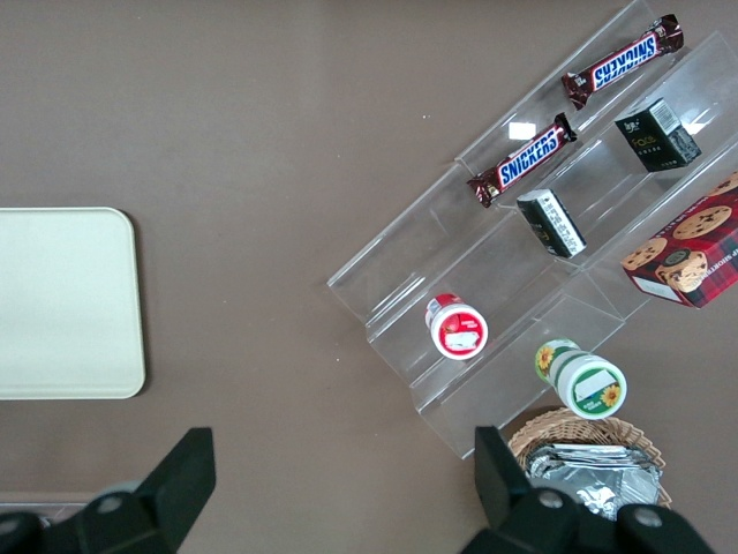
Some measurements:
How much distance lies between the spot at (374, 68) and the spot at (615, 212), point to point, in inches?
13.8 inches.

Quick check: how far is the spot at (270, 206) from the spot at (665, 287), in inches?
17.3 inches.

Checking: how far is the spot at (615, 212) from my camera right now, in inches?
22.7 inches.

